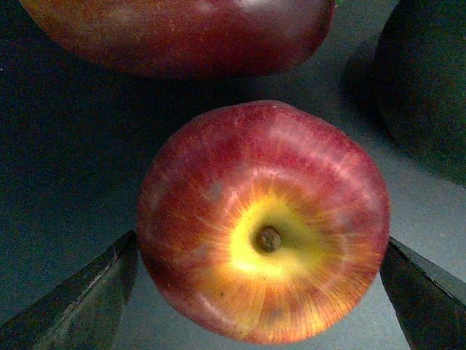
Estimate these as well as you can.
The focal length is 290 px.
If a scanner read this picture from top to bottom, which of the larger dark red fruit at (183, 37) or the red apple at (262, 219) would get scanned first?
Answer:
the larger dark red fruit
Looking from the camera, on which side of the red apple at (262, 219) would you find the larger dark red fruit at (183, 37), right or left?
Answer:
left
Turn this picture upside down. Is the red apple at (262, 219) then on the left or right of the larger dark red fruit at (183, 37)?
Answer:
left
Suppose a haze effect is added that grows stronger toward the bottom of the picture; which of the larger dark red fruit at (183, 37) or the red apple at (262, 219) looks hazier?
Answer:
the red apple
